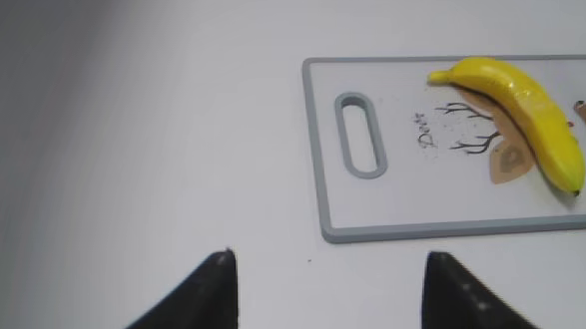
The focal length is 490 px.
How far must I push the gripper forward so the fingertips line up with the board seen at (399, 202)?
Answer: About 28.0 centimeters along the axis.
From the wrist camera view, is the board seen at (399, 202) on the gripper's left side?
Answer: nope
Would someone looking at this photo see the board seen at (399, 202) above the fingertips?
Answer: Yep.
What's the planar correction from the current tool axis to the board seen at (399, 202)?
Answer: Move the gripper 6.3 centimeters right and 11.1 centimeters down.
